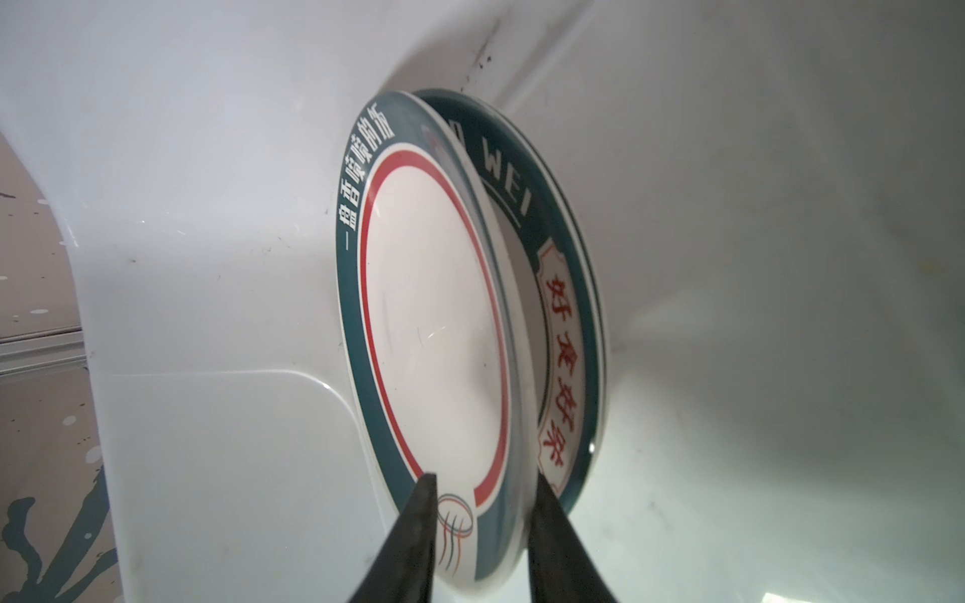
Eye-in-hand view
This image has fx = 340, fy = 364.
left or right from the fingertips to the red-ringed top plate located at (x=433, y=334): Left
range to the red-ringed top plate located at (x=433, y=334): 15 cm
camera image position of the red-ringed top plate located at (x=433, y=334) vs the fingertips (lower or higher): Higher
